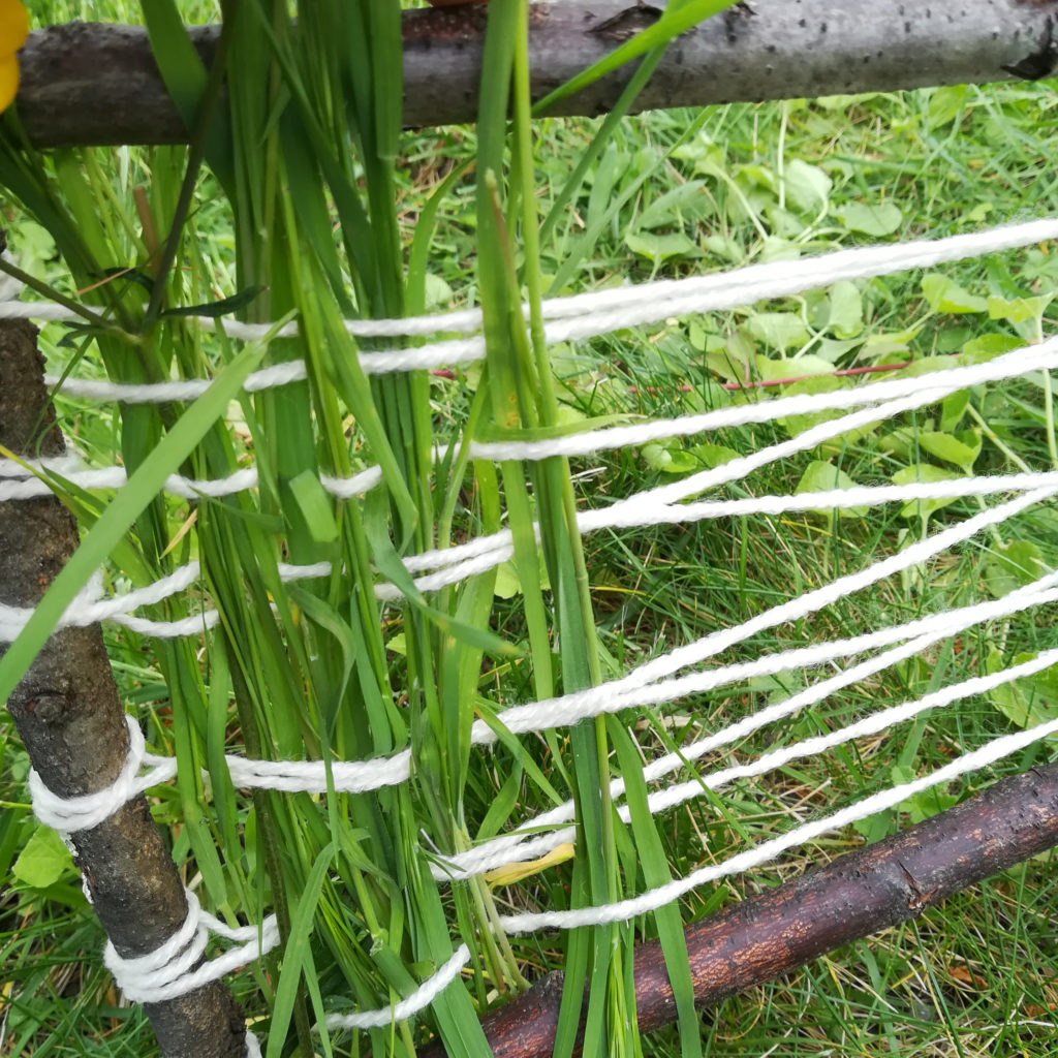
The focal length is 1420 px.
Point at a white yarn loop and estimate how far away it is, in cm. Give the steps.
Pixel: (187, 956)
Endpoints: (116, 981), (276, 926)
Size in pixels = √((276 − 116)² + (981 − 926)²) = 169 px
Actual size ≈ 3.8 cm
Depth = focal length × actual size / size in pixels = 1420 × 3.8 / 169 = 31.9 cm
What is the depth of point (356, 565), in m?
0.279
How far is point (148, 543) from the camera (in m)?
0.299
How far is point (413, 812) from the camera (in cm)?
31.1
